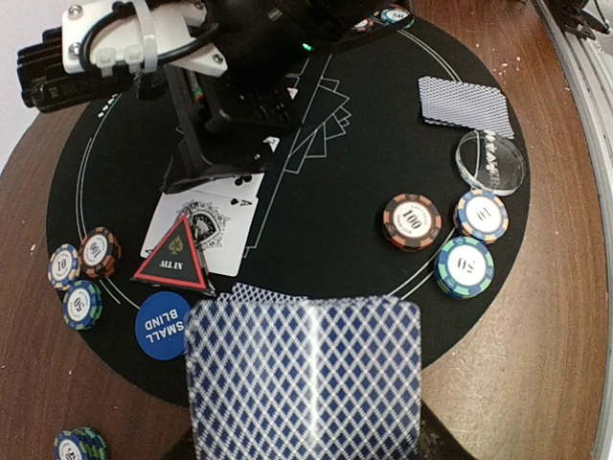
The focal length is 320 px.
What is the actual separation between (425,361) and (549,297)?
108 mm

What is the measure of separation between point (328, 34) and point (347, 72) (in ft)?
0.553

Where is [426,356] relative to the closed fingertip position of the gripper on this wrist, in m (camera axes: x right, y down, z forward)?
(0.068, 0.019, 0.090)

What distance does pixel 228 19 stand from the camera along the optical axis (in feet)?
0.405

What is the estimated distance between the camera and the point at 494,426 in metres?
0.163

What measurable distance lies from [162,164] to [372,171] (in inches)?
7.06

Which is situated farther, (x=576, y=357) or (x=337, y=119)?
(x=337, y=119)

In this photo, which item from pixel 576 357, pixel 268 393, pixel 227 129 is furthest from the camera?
pixel 576 357

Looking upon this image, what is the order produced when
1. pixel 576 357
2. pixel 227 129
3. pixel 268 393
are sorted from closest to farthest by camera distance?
1. pixel 268 393
2. pixel 227 129
3. pixel 576 357

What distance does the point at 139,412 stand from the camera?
18.3 cm

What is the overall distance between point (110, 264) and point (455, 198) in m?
0.266

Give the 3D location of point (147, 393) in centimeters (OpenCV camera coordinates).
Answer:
(-11.8, 10.8, 18.8)

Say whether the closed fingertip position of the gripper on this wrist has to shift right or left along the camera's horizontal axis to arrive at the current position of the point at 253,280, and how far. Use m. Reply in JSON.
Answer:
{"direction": "left", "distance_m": 0.042}

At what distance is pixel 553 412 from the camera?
0.159 meters

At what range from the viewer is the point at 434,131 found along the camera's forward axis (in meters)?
0.246

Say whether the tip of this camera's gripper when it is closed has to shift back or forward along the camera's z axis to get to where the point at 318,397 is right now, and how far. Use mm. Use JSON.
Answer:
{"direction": "back", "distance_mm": 32}

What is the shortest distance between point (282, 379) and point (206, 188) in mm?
209

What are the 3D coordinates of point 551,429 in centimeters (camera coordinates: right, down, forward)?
(16.4, 13.2, 15.5)

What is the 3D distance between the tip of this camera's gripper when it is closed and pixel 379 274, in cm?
12.4

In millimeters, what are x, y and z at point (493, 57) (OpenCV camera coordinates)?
(204, -207, 289)

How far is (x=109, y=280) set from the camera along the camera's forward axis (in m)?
0.220

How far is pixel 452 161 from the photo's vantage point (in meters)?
0.234

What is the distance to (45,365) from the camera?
198 millimetres

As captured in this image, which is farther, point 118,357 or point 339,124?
point 339,124

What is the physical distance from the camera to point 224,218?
23.0 centimetres

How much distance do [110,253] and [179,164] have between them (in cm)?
11.3
